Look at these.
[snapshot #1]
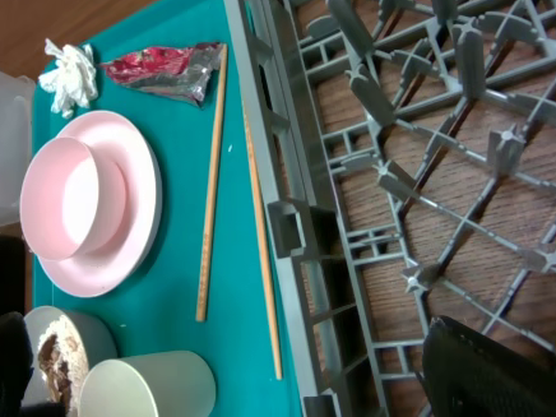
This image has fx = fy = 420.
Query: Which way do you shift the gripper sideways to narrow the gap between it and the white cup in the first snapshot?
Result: left
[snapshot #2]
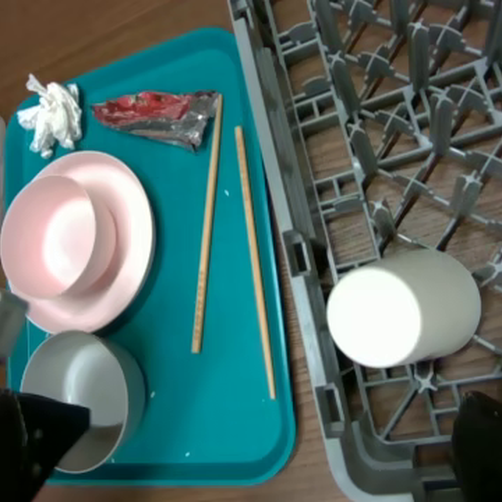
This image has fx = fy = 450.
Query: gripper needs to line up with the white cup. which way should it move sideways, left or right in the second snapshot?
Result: right
